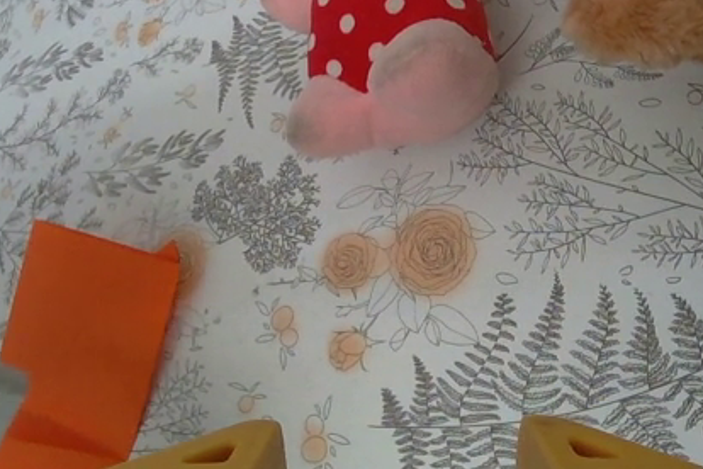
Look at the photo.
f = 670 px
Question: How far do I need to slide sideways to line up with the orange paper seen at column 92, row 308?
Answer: 15.4 cm to the left

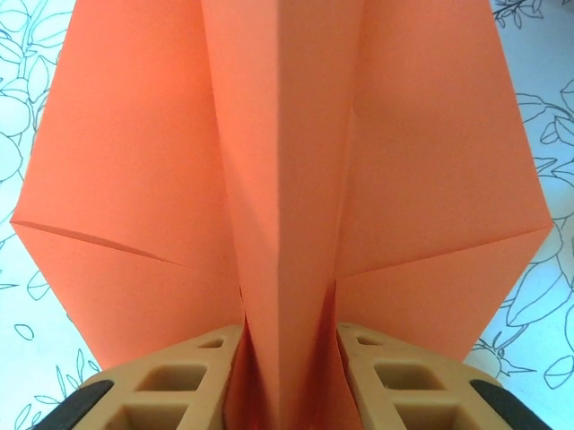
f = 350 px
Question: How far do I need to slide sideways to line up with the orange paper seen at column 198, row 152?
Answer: 2.2 cm to the left

